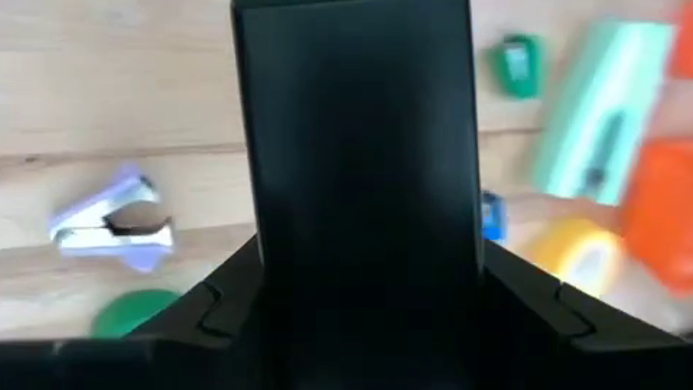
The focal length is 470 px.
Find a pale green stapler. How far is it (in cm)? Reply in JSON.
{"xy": [596, 123], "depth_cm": 30.7}
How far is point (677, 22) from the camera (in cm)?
32.7
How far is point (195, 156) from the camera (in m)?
0.241
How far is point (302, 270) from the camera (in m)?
0.072
